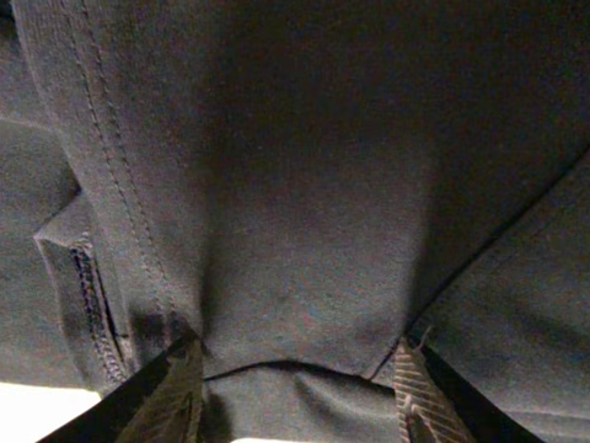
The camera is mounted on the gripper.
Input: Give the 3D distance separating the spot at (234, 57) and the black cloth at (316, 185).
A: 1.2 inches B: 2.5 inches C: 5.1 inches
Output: A
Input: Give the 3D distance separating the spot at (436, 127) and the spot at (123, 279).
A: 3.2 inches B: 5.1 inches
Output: A
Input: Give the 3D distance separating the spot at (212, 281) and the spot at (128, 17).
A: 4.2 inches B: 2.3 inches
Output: B
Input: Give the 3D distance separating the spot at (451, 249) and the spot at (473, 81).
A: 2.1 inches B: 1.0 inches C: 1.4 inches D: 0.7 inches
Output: C
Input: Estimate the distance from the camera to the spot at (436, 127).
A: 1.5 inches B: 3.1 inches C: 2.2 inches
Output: B
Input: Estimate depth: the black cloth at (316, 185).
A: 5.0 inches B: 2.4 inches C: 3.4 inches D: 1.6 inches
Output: C
